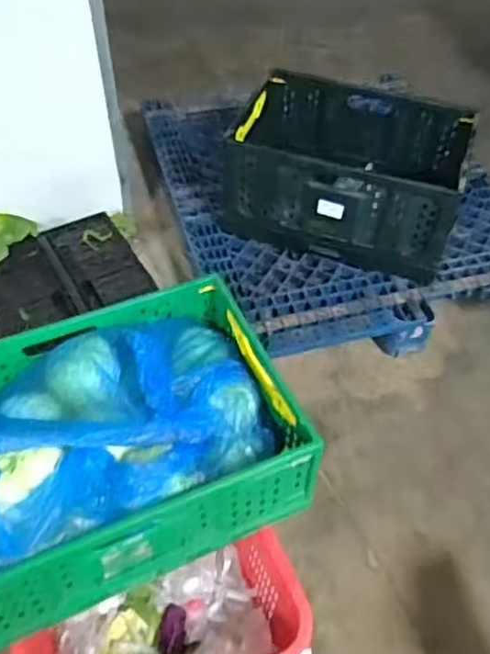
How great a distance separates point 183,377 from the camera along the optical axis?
1067 mm

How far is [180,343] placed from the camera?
1.139 m

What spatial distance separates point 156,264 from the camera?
190.6cm

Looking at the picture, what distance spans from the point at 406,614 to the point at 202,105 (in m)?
1.692

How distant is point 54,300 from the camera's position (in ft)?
5.423

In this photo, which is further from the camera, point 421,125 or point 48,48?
point 421,125

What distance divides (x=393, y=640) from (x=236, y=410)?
1.894 feet

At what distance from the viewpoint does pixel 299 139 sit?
1.833 meters

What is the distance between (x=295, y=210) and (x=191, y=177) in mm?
442

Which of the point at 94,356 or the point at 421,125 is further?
the point at 421,125

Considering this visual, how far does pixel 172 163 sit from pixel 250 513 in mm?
1289

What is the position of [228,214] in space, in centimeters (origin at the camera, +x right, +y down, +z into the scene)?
(-4.6, -30.5, 175.2)

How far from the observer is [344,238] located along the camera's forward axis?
1608 millimetres

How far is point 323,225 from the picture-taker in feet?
5.353

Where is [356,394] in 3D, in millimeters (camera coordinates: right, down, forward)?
(277, 167, 1584)

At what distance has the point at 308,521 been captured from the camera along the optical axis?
4.635ft

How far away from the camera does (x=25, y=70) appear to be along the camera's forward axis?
154.9 cm

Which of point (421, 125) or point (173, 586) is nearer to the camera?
point (173, 586)

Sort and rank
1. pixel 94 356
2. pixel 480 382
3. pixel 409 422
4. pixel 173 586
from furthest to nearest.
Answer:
1. pixel 480 382
2. pixel 409 422
3. pixel 173 586
4. pixel 94 356

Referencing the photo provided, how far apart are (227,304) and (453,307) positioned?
2.855ft

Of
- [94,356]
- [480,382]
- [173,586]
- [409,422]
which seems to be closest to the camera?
[94,356]

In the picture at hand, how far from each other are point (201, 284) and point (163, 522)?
44.1 cm

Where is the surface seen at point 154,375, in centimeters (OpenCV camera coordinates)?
(-14.5, 7.7, 103.6)
